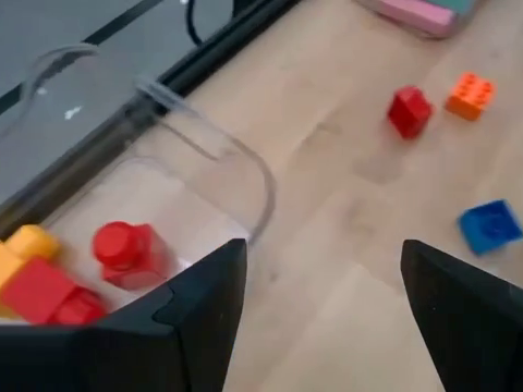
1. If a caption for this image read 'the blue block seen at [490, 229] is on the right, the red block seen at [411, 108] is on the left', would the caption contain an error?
no
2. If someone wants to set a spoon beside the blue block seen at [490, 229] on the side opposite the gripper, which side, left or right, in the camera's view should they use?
right
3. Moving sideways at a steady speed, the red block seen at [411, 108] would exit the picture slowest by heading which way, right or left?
left
